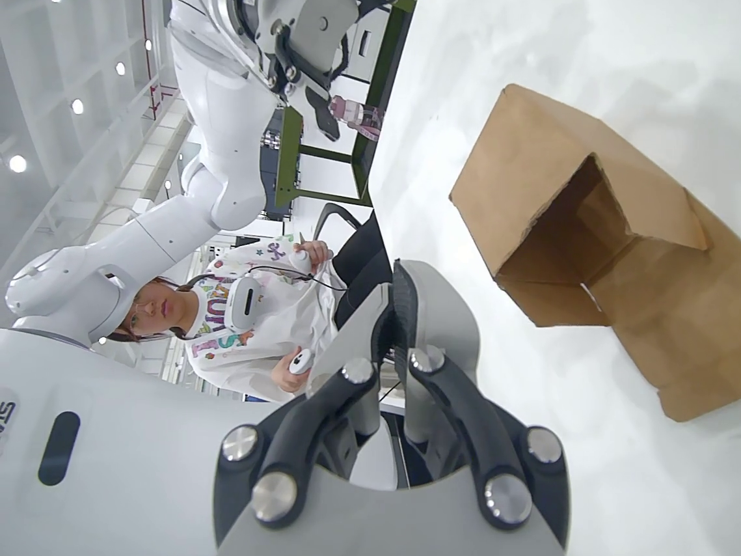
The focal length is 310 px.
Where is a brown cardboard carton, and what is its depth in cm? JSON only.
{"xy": [576, 224], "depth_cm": 21.8}
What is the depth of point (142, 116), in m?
5.623
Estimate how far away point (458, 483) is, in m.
0.063
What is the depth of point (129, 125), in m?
5.401
